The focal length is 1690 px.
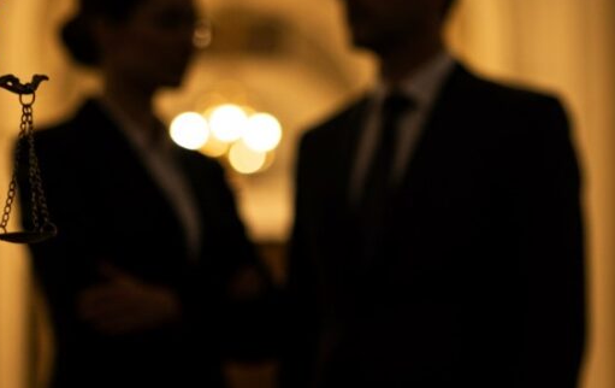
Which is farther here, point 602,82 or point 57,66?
point 57,66

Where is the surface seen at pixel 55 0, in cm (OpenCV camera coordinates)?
(-235, -180, 1573)

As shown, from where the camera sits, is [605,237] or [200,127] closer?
[605,237]

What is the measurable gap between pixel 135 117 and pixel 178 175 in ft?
0.46

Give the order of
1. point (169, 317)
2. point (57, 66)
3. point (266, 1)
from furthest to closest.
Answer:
1. point (266, 1)
2. point (57, 66)
3. point (169, 317)

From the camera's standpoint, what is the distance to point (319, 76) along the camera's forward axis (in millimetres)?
23412

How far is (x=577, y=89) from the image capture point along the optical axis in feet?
40.7

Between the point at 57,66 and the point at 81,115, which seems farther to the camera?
the point at 57,66

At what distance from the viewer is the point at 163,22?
324 centimetres

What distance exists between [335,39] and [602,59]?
918 cm

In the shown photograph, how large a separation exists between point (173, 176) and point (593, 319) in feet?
30.4

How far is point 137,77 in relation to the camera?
10.7 ft

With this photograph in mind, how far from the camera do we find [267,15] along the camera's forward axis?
21.1m

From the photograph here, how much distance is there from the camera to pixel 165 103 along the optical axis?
22.9m

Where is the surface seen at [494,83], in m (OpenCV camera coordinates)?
(0.36, -0.21, 3.26)

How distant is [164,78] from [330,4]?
57.3 ft

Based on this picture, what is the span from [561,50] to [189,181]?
9425mm

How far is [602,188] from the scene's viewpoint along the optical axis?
12.4 metres

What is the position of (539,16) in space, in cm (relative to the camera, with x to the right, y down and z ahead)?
(171, -131, 1257)

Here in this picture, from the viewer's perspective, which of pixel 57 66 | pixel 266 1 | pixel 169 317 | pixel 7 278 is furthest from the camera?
pixel 266 1

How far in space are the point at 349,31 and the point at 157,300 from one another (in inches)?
26.4

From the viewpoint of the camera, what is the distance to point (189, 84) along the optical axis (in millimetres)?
22669

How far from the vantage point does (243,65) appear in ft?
78.6
